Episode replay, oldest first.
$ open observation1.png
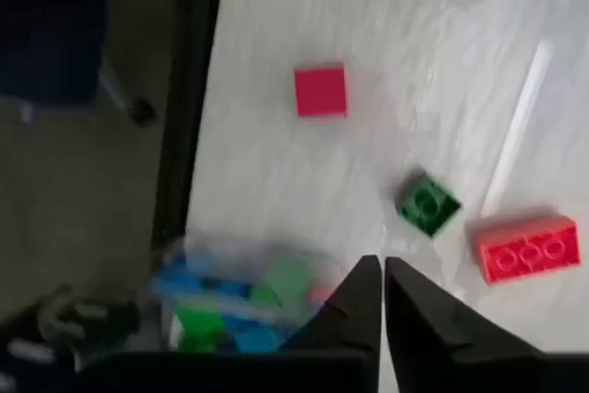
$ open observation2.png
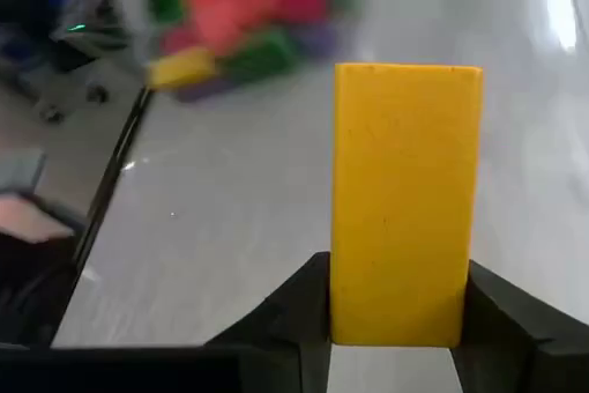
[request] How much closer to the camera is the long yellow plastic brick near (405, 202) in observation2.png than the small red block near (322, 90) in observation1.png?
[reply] 15.4 centimetres
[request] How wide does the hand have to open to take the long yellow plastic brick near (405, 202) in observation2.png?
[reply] approx. 2.8 centimetres
